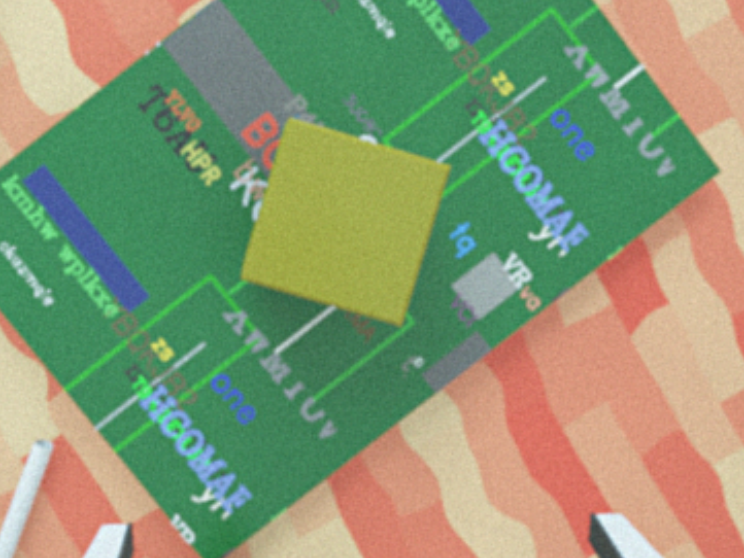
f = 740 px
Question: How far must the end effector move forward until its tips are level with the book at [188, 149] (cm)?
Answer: About 17.2 cm

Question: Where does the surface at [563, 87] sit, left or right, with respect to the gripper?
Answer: Right

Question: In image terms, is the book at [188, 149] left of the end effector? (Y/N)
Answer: Y

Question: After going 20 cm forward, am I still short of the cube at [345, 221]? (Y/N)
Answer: N

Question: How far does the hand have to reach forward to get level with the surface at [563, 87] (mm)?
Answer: About 179 mm

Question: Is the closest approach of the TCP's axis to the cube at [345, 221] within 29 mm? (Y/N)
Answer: Y

